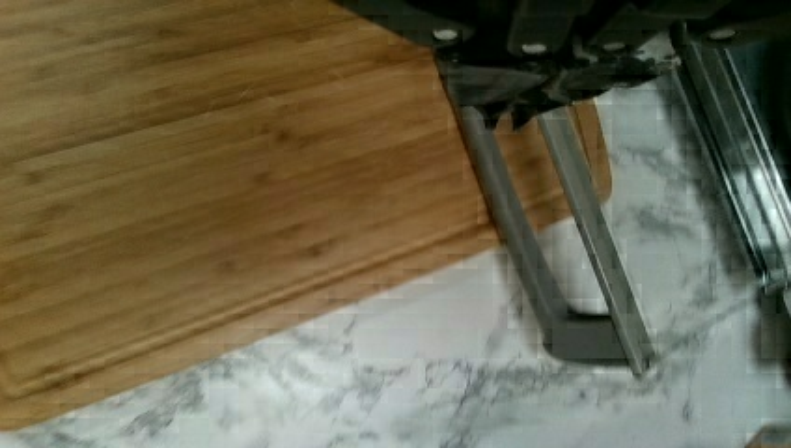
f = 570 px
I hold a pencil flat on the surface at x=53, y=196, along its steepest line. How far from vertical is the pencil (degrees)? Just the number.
88

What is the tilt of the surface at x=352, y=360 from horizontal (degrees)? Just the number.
0

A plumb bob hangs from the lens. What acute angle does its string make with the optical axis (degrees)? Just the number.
17

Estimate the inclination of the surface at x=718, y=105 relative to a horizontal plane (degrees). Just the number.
74

